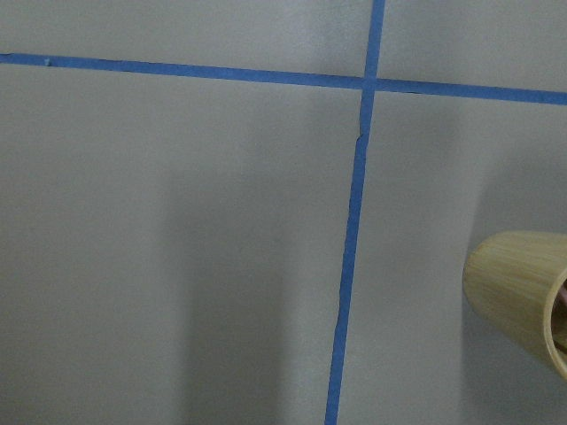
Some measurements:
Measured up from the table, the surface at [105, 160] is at 0 inches.
